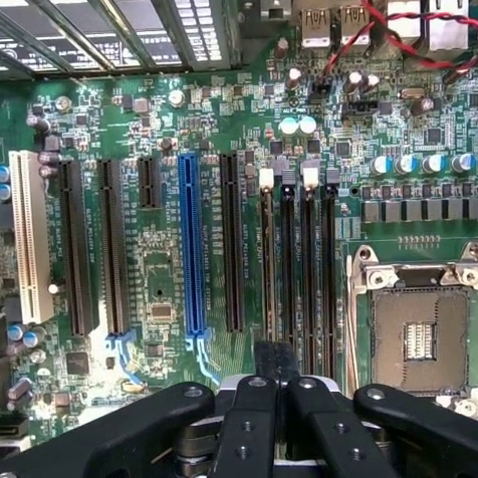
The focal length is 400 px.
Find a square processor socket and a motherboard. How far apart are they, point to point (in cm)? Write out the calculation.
Square processor socket: at (419, 357), depth ≈ 20.5 cm
Motherboard: at (189, 217), depth ≈ 19.7 cm
Offset in the image plane ≈ 13.9 cm
Depth offset = 20.5 − 19.7 = 0.8 cm
Distance = √(offset in the image plane² + depth offset²) = √(13.9² + 0.8²) = 13.9 cm
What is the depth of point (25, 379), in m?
0.212
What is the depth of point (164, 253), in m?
0.205
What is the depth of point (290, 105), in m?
0.197
